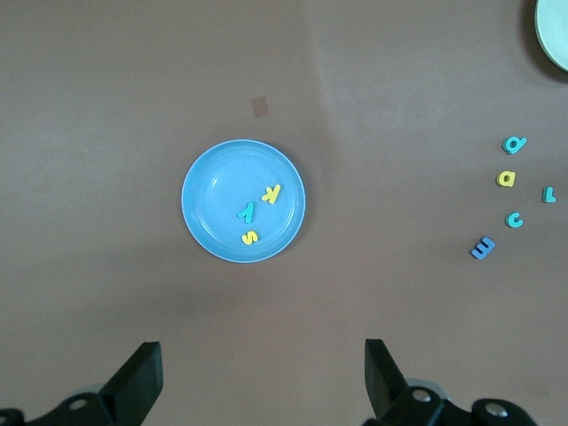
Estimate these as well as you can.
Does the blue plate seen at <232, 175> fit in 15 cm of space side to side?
no
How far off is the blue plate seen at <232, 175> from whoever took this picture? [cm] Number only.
56.2
